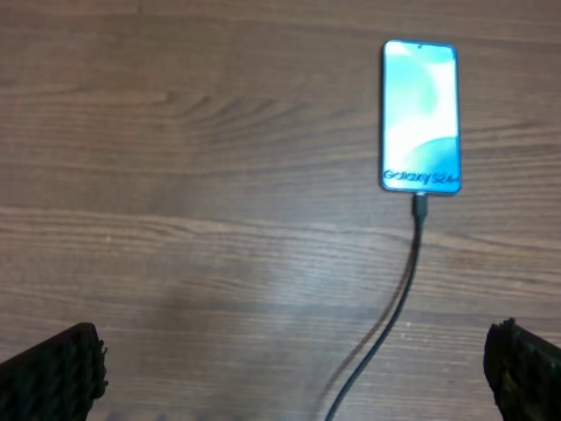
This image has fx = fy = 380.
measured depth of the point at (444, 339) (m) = 0.328
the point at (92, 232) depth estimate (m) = 0.336
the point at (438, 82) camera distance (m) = 0.375
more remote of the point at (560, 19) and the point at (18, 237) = point at (560, 19)
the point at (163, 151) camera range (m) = 0.356
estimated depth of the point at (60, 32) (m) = 0.380
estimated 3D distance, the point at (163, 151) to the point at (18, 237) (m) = 0.145
